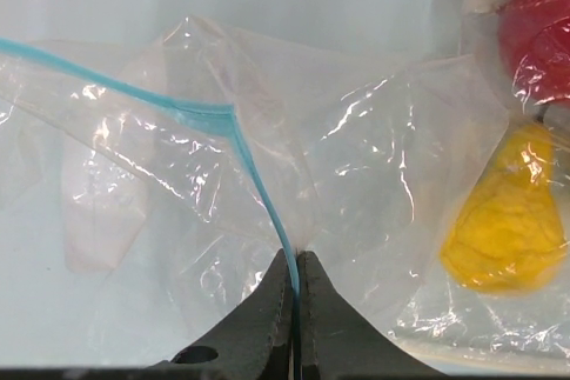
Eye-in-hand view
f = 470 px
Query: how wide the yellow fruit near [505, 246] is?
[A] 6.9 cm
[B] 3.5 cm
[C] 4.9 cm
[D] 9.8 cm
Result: [C] 4.9 cm
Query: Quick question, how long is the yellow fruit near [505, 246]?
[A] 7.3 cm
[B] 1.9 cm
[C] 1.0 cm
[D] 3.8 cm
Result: [A] 7.3 cm
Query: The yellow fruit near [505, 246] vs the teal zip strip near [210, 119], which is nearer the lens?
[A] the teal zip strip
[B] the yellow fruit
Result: [B] the yellow fruit
